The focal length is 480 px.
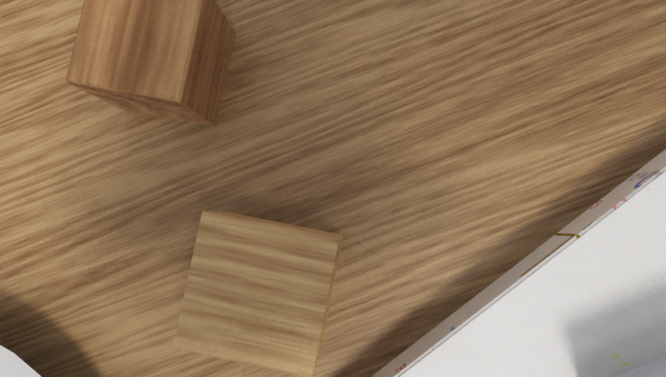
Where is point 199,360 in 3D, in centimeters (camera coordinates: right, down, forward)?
(-5.3, 6.8, 18.8)

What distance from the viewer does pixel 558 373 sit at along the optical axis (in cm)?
16.2

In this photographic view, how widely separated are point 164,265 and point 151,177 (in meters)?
0.04

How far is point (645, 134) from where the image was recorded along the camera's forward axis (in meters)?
0.18

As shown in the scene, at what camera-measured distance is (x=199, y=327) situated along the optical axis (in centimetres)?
15.3

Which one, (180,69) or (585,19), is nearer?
(180,69)

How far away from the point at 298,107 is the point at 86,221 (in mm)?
99

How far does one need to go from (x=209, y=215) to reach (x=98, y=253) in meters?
0.07

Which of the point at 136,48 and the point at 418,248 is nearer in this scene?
the point at 136,48

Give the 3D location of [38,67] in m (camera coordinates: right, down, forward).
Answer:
(-0.125, -0.051, 0.202)

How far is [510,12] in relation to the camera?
19.2 centimetres

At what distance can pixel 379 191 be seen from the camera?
189mm

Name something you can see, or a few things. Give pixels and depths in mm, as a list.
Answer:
- block (258, 292): 153 mm

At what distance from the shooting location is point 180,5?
0.518 ft

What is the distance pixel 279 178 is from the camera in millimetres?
192

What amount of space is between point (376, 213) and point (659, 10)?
0.14 m

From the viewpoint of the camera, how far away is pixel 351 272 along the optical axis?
18.7 centimetres
